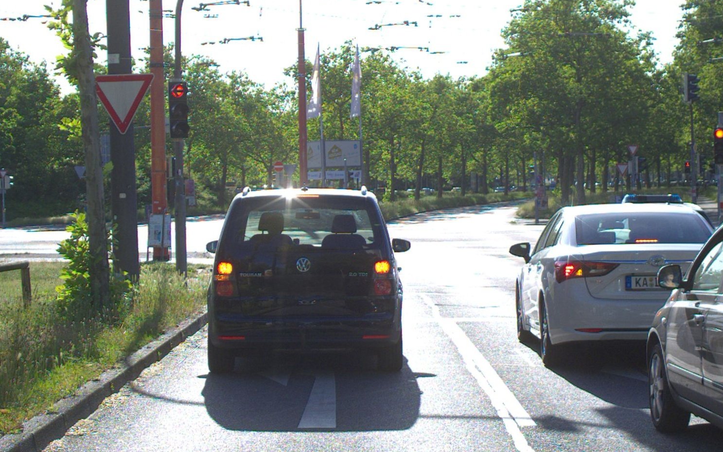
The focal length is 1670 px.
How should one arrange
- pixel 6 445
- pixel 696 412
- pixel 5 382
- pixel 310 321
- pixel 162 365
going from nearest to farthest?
pixel 6 445
pixel 696 412
pixel 5 382
pixel 310 321
pixel 162 365

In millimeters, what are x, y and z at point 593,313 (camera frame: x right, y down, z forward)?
(1996, 748, 14332)

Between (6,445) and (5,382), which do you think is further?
(5,382)

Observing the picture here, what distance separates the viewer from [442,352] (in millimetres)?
16826

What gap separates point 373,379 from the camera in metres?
14.2

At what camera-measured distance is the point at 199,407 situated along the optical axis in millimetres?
12401

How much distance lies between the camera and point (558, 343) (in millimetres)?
15194

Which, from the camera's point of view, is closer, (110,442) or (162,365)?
(110,442)

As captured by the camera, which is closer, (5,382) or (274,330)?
(5,382)

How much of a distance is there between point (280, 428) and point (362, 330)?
9.94 feet

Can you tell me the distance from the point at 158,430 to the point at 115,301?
7.45 metres

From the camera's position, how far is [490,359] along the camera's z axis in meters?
15.9

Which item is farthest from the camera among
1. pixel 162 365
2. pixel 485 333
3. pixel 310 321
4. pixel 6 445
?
pixel 485 333

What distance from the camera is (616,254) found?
47.2ft

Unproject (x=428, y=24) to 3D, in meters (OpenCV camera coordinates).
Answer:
(1.48, -4.43, 36.95)

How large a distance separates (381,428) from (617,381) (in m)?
3.53

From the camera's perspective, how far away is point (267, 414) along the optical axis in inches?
473

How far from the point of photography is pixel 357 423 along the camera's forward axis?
1144 centimetres

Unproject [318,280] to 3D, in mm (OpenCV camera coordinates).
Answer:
(-367, 458, 14123)

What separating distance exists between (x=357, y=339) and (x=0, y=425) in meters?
4.69

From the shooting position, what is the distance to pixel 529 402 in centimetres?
1259

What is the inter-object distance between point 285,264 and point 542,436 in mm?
3937

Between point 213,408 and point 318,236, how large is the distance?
2364 mm
